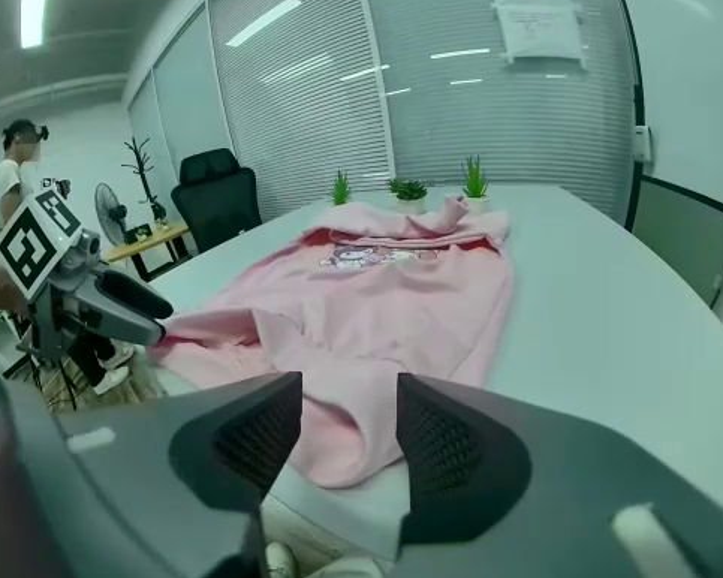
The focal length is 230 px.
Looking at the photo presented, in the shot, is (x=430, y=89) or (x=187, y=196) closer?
(x=430, y=89)

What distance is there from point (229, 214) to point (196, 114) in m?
1.022

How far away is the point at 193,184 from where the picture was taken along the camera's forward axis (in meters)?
1.034

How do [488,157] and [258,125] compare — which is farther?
[258,125]

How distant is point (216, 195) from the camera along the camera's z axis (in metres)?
1.124

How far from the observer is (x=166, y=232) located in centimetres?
118.5

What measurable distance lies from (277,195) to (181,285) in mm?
1127

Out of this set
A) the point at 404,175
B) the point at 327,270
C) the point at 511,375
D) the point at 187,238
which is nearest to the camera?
the point at 511,375

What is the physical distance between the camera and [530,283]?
0.236 m

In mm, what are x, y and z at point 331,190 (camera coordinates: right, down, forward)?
(-160, -531, 1149)

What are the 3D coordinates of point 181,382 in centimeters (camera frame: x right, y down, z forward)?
(-17.4, 9.7, 18.0)

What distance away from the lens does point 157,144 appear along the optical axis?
5.191 ft

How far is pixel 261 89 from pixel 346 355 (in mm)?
1518

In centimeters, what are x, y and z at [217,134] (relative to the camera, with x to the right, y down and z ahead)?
(-103.8, -110.5, 123.3)

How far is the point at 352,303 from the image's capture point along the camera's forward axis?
249 mm

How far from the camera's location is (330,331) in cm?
21.3

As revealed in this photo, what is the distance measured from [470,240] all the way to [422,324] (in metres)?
0.187

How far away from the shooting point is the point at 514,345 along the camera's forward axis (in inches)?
6.86

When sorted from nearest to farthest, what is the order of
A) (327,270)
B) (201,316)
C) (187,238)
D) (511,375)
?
1. (511,375)
2. (201,316)
3. (327,270)
4. (187,238)

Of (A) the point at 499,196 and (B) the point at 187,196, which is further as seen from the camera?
(B) the point at 187,196

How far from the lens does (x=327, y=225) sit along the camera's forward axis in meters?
0.415

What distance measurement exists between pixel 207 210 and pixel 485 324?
1463 mm

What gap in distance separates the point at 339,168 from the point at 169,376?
1134 millimetres
